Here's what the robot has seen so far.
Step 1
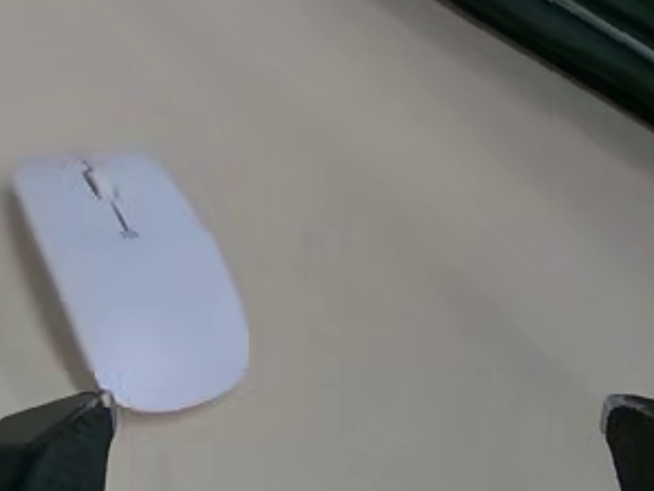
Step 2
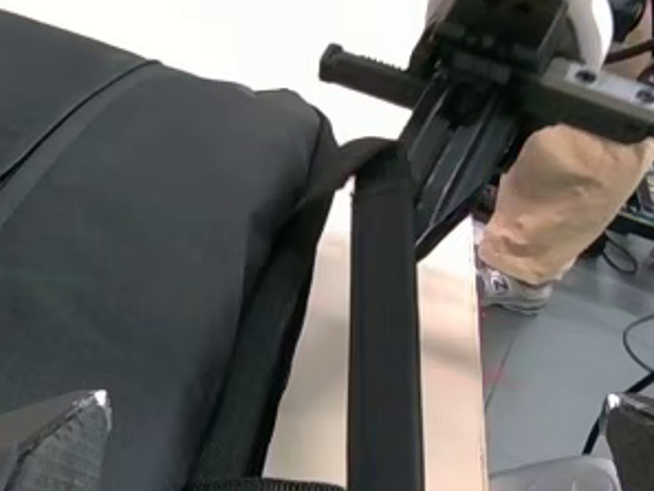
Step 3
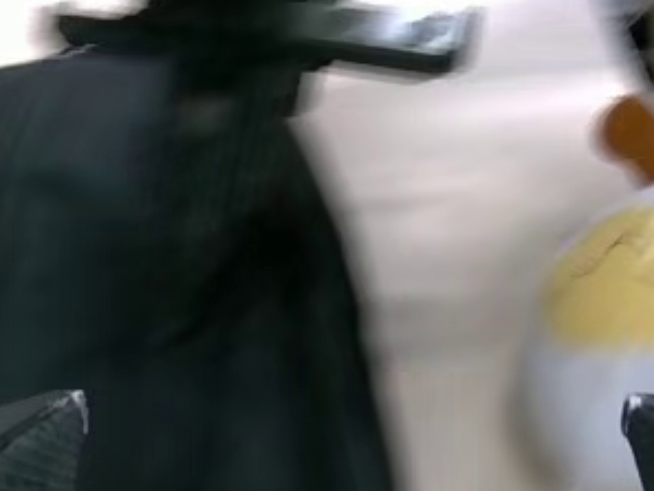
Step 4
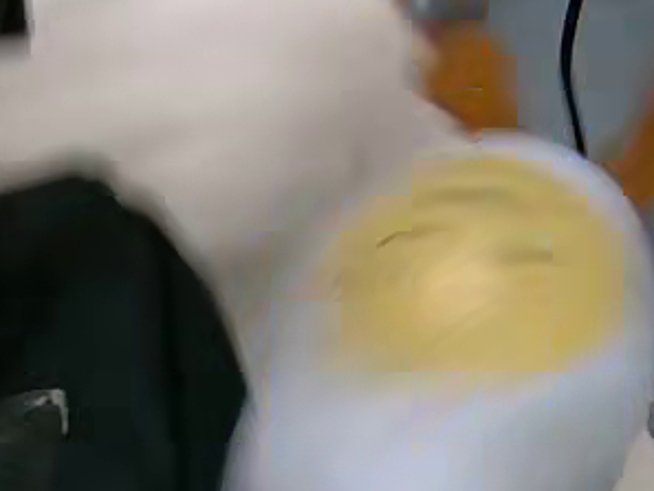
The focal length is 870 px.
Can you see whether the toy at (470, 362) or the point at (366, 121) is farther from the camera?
the point at (366, 121)
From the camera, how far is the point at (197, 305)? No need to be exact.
17 cm
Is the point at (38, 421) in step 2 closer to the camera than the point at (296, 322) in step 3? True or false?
true
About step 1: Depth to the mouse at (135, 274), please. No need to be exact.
27 cm
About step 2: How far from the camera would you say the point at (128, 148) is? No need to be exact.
29 cm
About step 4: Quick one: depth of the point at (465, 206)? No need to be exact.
14 cm
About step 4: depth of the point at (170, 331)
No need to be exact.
17 cm
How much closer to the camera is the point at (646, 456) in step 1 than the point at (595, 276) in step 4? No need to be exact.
4 cm
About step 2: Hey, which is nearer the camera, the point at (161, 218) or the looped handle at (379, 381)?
the looped handle at (379, 381)
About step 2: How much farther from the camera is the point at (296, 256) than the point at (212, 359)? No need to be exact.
4 cm
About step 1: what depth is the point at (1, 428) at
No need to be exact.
8 cm
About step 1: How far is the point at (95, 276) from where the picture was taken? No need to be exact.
27 cm
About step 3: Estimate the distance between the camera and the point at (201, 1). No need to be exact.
22 cm
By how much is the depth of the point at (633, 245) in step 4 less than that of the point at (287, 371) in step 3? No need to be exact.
10 cm
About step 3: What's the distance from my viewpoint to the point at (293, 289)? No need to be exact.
26 cm
